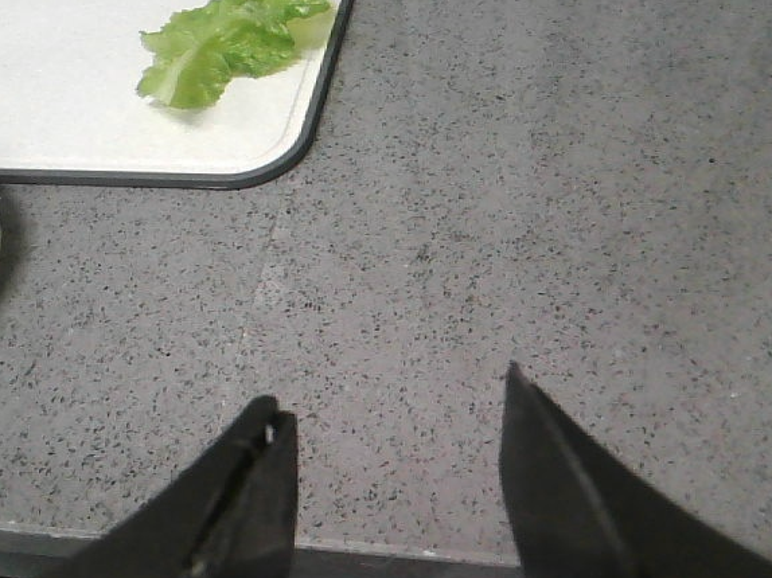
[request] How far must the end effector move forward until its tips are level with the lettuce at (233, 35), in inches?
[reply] About 14.6 in, forward only.
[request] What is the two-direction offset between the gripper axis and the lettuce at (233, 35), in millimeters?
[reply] It's 105 mm left and 54 mm up.
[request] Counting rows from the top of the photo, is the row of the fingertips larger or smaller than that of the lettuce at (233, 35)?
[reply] The row number is larger for the fingertips.
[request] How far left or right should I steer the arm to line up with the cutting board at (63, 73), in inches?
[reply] Something like 9.0 in left.
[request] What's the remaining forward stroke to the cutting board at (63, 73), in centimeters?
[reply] 38.2 cm ahead.
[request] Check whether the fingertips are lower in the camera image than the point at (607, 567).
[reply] No.
